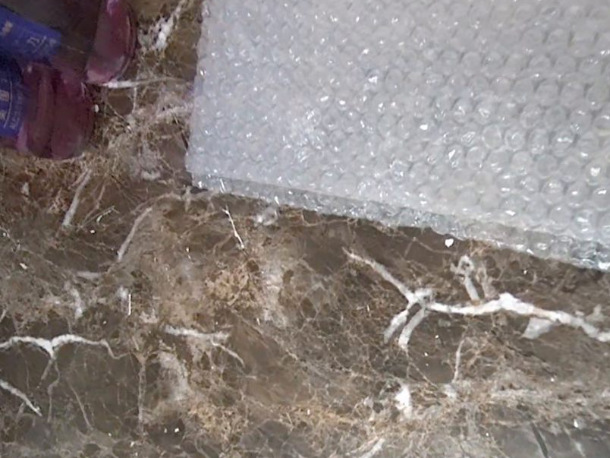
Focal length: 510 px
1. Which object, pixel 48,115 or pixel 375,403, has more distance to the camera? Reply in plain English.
The farther one is pixel 48,115.
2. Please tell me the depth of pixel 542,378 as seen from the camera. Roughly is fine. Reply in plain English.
That's 21 centimeters.
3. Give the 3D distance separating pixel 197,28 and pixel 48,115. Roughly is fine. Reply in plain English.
Roughly 10 centimeters.
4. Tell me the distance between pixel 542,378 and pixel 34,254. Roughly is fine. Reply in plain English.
Estimated: 35 centimeters.
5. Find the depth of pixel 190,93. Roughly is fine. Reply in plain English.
Estimated at 33 centimeters.
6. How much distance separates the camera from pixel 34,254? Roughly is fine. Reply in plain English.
The camera is 40 centimeters from pixel 34,254.
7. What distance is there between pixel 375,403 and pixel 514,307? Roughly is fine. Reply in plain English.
My estimate is 9 centimeters.
